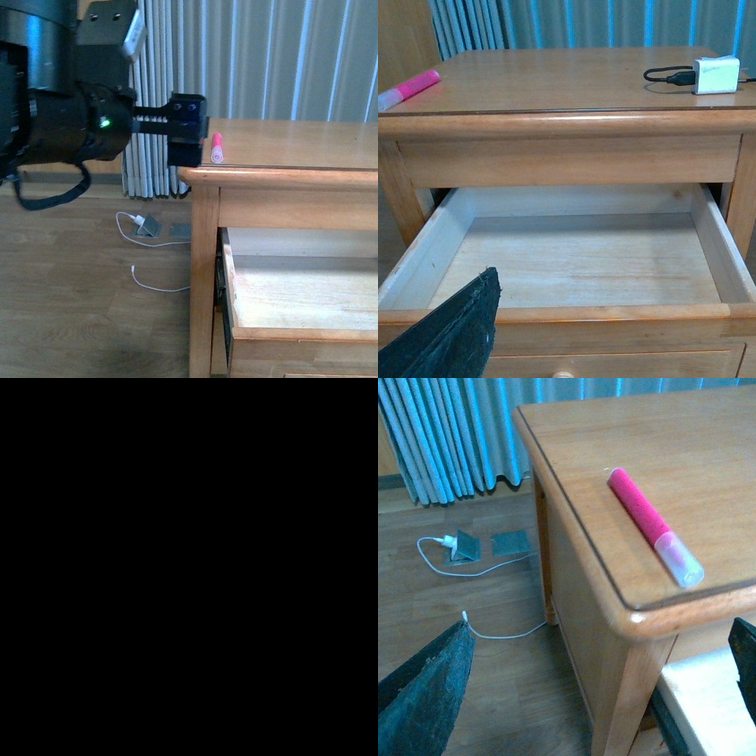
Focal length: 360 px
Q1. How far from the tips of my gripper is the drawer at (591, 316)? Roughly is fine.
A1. 7 in

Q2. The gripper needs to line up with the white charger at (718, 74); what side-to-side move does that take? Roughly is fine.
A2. 4 in to the right

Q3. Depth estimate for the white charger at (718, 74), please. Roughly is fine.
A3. 16 in

